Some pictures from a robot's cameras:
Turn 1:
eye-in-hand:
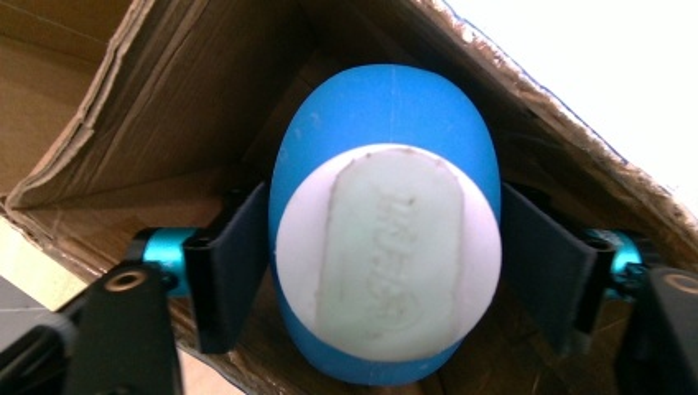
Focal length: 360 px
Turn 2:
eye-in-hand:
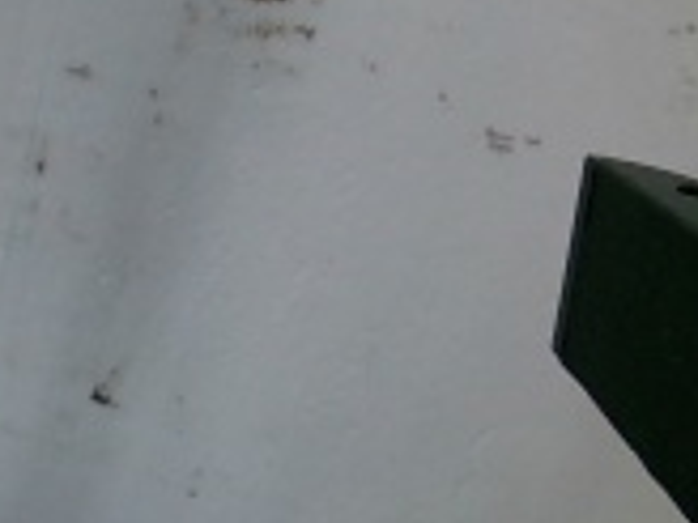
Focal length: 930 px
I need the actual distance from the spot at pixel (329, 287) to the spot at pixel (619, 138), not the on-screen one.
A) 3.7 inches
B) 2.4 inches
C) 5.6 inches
A)

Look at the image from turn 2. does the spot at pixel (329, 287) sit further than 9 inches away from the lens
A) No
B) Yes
B)

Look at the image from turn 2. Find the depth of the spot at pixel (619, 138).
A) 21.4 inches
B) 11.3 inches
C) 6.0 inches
B)

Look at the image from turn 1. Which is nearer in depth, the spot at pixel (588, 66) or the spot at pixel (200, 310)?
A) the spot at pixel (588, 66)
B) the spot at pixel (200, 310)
B)

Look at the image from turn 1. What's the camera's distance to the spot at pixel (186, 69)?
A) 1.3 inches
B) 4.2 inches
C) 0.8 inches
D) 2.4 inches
B)

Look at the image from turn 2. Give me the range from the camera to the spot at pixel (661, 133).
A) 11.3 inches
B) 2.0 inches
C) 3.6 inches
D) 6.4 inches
A)

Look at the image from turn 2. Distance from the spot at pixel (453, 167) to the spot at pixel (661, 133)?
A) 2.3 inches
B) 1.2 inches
A)

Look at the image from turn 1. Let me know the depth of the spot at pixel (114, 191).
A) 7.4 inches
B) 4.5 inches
B)

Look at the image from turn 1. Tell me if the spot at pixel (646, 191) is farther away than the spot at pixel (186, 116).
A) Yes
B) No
B)

